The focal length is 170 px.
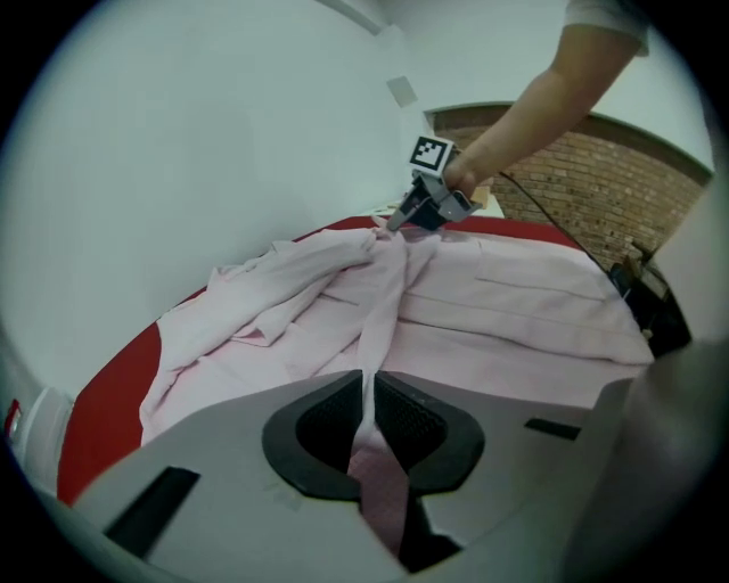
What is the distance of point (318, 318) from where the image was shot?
18.0cm

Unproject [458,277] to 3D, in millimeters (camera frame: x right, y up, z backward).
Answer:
(113, 14, -203)

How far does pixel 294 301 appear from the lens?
20.3cm

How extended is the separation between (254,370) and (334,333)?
8.1 centimetres

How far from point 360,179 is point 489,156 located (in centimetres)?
70.3

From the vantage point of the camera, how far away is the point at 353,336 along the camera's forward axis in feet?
0.47

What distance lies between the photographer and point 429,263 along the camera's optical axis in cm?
24.2

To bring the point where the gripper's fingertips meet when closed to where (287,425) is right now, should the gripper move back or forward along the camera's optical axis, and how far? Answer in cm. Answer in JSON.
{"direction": "back", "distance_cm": 6.0}

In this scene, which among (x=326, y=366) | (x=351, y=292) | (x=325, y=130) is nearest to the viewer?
(x=326, y=366)

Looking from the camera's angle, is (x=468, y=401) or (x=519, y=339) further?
(x=519, y=339)

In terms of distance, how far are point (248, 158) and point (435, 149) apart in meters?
0.52

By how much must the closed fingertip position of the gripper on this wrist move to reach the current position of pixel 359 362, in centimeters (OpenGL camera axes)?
(-1.5, -0.5, -1.9)

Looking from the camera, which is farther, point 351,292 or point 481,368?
point 351,292

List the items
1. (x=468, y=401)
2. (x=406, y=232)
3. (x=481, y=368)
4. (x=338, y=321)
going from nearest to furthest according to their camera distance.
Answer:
(x=468, y=401) < (x=481, y=368) < (x=338, y=321) < (x=406, y=232)

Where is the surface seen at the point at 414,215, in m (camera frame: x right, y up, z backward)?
(0.088, 0.142, -0.315)

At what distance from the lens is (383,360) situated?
0.423 feet

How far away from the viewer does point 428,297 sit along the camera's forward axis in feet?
0.59

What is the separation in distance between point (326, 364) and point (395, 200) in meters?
1.12

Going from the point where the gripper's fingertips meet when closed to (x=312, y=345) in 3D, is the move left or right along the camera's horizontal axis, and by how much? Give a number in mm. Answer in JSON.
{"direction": "left", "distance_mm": 55}

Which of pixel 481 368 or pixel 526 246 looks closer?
pixel 481 368

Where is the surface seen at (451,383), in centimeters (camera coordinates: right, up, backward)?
(5.5, -6.3, -9.9)

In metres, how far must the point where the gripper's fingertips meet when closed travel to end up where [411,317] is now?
0.07

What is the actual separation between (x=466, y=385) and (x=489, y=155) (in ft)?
1.10

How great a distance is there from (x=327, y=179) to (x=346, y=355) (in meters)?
0.73

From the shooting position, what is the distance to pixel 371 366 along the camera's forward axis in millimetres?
126

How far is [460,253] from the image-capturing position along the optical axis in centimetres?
25.5

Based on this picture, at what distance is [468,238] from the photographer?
0.985 ft
